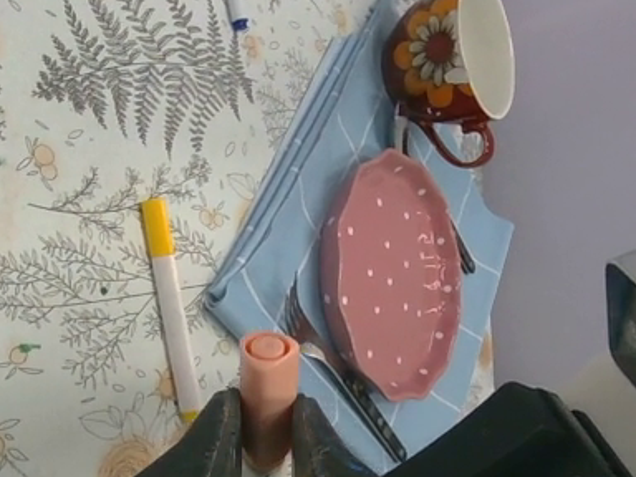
**If a function returns true when its first argument is nearer the camera, does `check(the yellow-ended pen @ (x=166, y=302), the orange-pink pen cap @ (x=269, y=373))` return true?
Options: no | yes**
no

**If this photo were mirrored left-to-right, would the orange-pink pen cap @ (x=269, y=373) appear on the right or left of the yellow-ended pen @ (x=166, y=302)?
Options: left | right**
left

**If a fog effect that thickens with distance were added to this image, which of the yellow-ended pen @ (x=166, y=302) or the orange-pink pen cap @ (x=269, y=373) would stay more clearly visible?
Options: the yellow-ended pen | the orange-pink pen cap**
the orange-pink pen cap

**Suppose this photo were printed on window glass so it reads correctly from indoors. Seen from indoors, is the yellow-ended pen @ (x=166, y=302) to the left or right of the orange-pink pen cap @ (x=269, y=373)?
Options: left | right**
left

